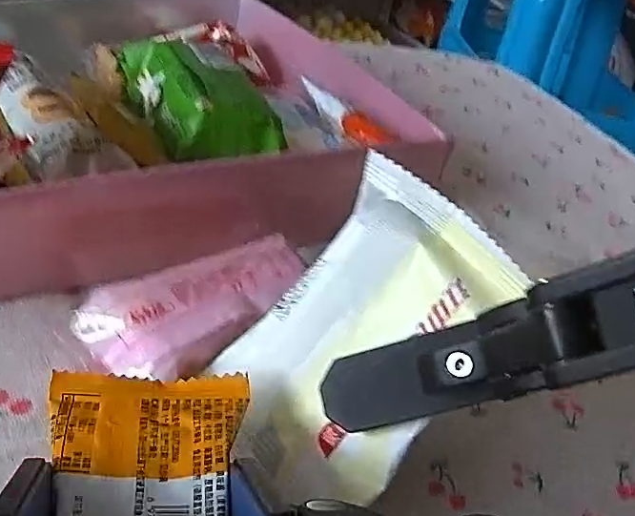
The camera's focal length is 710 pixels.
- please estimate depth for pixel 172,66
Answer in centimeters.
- around 30.3 centimeters
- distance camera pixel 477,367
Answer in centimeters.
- around 11.4 centimeters
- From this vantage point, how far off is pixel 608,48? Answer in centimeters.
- around 124.8 centimeters
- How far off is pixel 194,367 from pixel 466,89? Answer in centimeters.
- around 36.4 centimeters
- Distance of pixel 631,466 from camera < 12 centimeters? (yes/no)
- no
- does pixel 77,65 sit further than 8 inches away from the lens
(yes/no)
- yes
